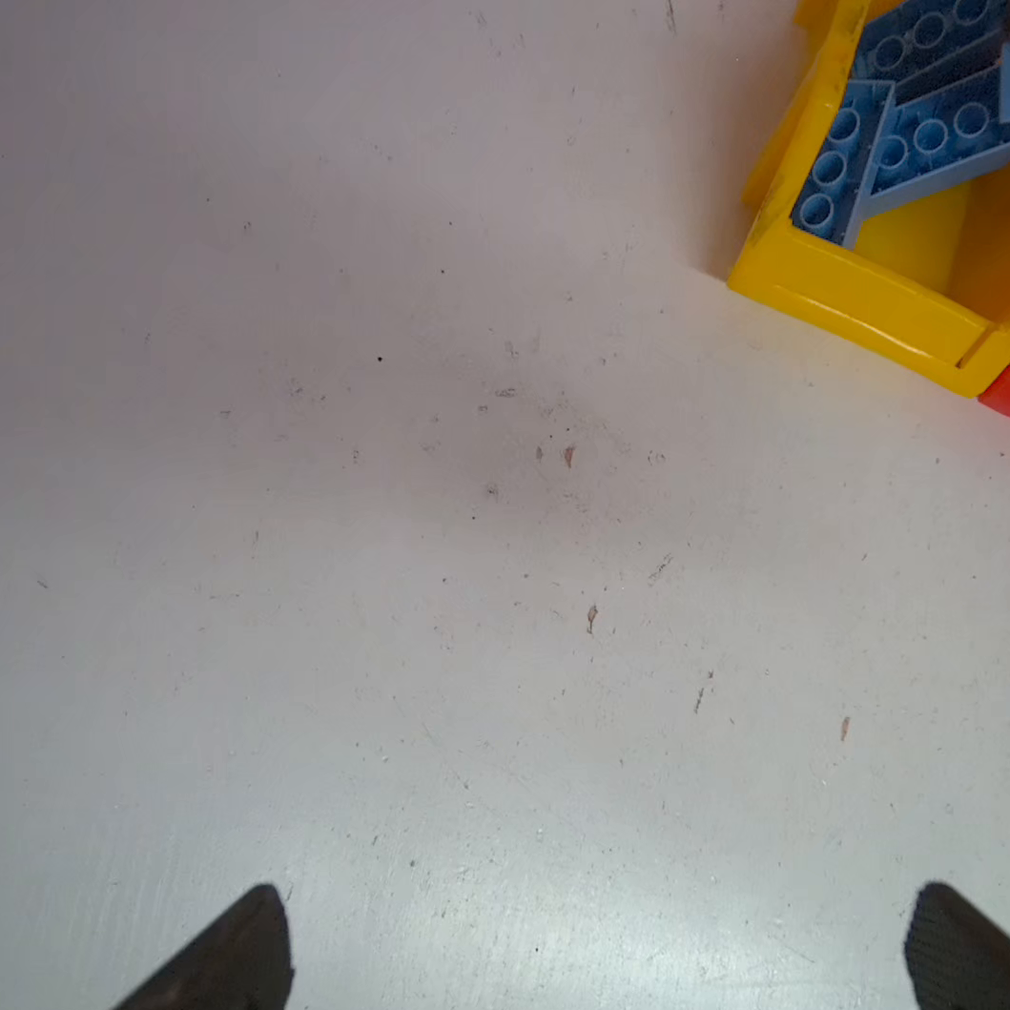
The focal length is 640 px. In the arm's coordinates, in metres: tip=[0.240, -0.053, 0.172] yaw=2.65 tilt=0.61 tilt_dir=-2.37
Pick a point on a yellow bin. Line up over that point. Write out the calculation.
Yellow bin: pixel (959, 272)
Going straight down, the gripper lands at: (506, 748)
Error right in the picture ≈ 0.207 m
Error up in the picture ≈ 0.200 m
Picture right, in the arm's axes = (cos(yaw), sin(yaw)) = (cos(2.65), sin(2.65)) = (-0.882, 0.472)
Picture up, in the arm's axes = (-sin(yaw), cos(yaw)) = (-0.472, -0.882)
Move = error right × picture right + error up × picture up = 0.207 × (-0.882, 0.472) + 0.200 × (-0.472, -0.882) = (-0.277, -0.079) m
New position = tip + move = (0.240, -0.053) + (-0.277, -0.079) = (-0.037, -0.132) m
Length of the move = √((-0.277)² + (-0.079)²) = 0.288 m
Lined up before the move (within 0.02 m)? 0.288 ≥ 0.02, so no
